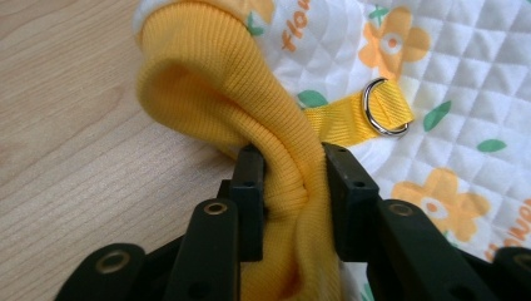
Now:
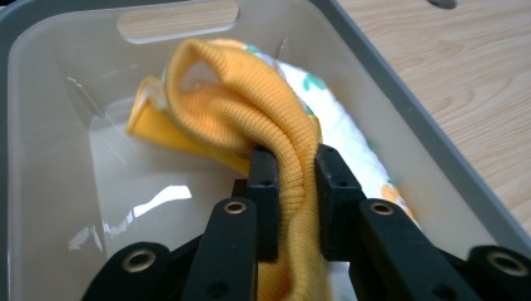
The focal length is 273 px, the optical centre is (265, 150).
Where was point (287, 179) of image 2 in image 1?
moved
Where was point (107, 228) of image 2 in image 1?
out of view
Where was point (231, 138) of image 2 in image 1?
moved
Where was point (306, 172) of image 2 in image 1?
moved
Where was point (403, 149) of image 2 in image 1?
out of view
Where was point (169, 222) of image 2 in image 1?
out of view
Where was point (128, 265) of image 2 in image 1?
on the gripper
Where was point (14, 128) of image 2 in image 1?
out of view
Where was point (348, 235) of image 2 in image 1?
on the gripper
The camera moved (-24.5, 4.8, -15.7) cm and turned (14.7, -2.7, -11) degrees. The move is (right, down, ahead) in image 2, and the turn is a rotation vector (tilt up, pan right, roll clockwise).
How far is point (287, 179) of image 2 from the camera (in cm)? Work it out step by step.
In image 1: it moved, so can't triangulate
Estimated depth ≈ 9.3 cm
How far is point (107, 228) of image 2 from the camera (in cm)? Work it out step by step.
In image 1: out of view, so can't triangulate
Estimated depth ≈ 18.0 cm
